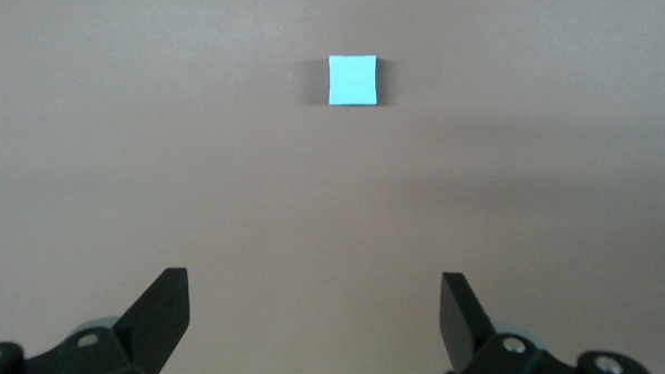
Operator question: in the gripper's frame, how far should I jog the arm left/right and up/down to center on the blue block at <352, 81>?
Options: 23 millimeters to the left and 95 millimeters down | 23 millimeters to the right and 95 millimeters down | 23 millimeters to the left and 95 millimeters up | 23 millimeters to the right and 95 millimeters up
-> 23 millimeters to the right and 95 millimeters up
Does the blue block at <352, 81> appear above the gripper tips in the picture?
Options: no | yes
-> yes
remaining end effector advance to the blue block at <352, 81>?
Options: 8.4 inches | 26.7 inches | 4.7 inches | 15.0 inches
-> 15.0 inches
